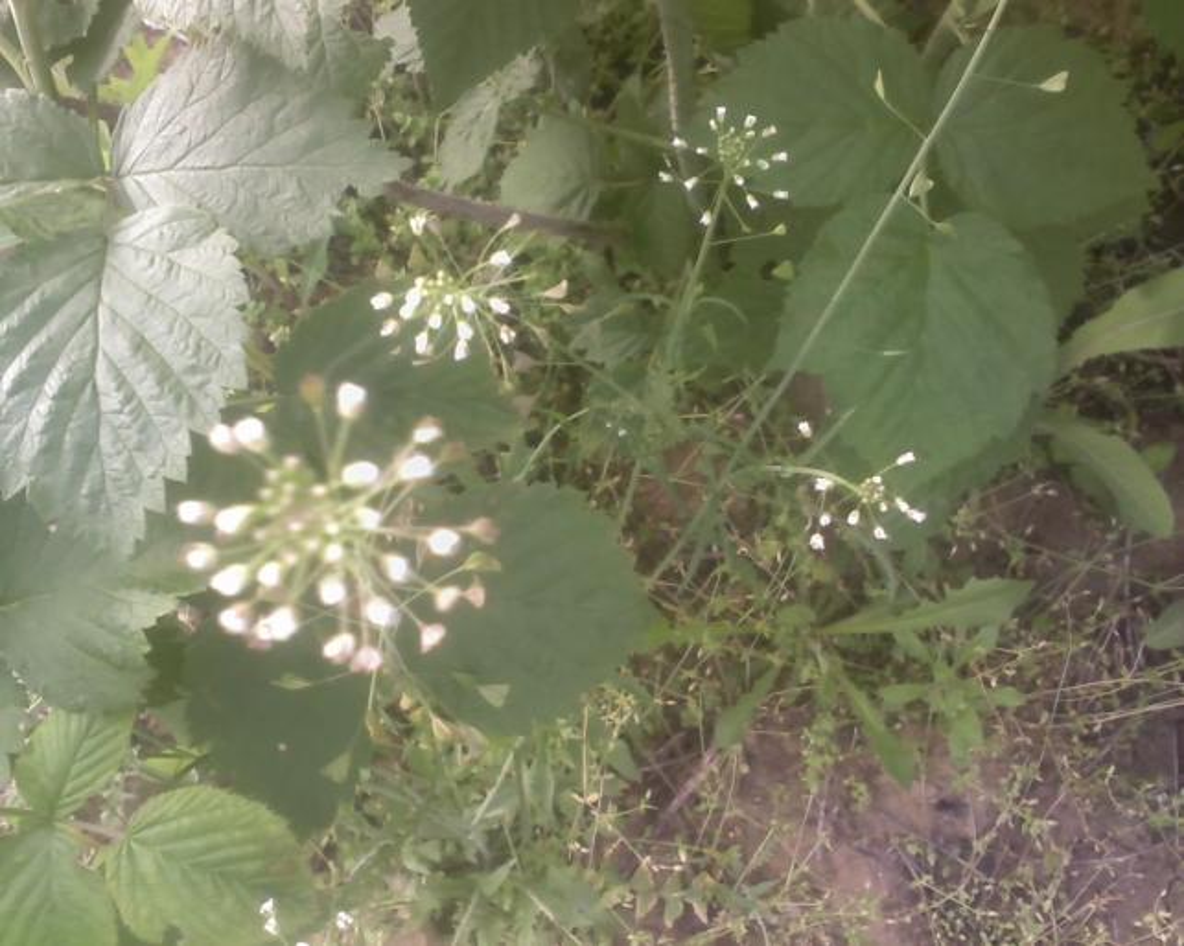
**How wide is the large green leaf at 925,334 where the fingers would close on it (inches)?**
3.0

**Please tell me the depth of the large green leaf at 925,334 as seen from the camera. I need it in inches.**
20.2

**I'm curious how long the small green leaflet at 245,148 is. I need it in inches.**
2.7

